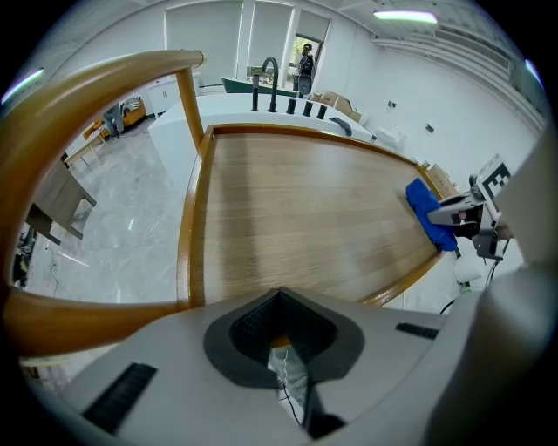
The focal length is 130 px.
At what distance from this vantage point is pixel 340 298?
0.12 meters

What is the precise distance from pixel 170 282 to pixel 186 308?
0.83 m

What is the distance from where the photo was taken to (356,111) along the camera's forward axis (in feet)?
6.63

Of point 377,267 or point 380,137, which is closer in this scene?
point 377,267

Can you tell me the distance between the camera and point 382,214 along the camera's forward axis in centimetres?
17.7

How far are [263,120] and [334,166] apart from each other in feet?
2.09

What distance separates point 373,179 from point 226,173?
0.26 meters

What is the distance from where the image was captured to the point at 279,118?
61.1 centimetres

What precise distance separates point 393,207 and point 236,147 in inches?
11.23

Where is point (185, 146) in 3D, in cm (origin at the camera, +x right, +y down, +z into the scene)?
(-53.0, -44.2, 59.2)

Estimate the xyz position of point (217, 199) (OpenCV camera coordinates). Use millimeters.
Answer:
(-69, -29, 140)

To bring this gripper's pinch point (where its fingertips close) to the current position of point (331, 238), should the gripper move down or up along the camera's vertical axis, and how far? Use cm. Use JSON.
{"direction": "up", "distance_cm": 3.8}

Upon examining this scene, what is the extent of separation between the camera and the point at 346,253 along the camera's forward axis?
0.14 metres

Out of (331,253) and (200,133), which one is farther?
(200,133)

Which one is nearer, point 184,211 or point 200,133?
point 184,211

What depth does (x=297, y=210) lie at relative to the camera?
0.498 ft

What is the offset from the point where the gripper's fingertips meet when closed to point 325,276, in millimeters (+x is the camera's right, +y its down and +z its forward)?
(39, -1, 13)

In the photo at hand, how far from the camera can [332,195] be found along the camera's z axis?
173mm

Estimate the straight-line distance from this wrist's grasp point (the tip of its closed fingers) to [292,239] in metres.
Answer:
0.04

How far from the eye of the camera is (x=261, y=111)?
22.52 inches

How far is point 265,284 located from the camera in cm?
11.2

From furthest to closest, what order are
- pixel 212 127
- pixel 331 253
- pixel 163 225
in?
pixel 163 225 → pixel 212 127 → pixel 331 253

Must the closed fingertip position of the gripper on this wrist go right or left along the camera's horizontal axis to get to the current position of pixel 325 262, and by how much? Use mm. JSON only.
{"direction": "right", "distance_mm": 41}

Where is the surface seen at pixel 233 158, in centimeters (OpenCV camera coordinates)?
(-6.5, -9.4, 17.2)

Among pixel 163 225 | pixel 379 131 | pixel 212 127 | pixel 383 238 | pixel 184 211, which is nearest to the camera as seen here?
pixel 184 211

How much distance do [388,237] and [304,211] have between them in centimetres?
13.5

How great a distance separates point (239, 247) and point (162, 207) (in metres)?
1.12
